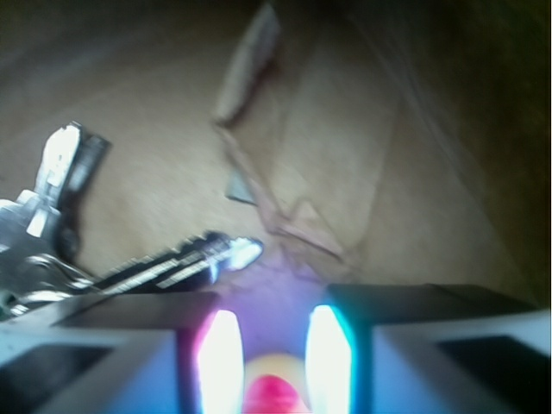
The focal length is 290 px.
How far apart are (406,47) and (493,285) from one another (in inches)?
2.71

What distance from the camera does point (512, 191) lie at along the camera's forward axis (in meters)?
0.072

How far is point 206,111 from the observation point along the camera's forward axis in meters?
0.079

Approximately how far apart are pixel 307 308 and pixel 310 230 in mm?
19

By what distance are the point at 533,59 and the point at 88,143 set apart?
118 mm

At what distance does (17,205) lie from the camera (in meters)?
0.066

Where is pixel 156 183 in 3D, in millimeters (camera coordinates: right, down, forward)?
(-28, -7, 76)

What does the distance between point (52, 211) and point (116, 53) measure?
0.049 meters

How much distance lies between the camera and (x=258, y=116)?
73 mm

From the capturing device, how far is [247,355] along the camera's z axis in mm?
70

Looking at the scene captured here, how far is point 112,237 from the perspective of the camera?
0.239 feet

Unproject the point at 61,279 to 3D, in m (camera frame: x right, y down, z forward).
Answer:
(-0.048, 0.016, 0.066)

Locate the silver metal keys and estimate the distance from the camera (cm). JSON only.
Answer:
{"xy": [53, 223], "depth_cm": 6.8}

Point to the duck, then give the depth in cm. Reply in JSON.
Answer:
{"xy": [273, 380], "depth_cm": 6.8}

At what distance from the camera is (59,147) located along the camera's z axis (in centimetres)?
6.9

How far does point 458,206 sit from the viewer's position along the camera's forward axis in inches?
2.89
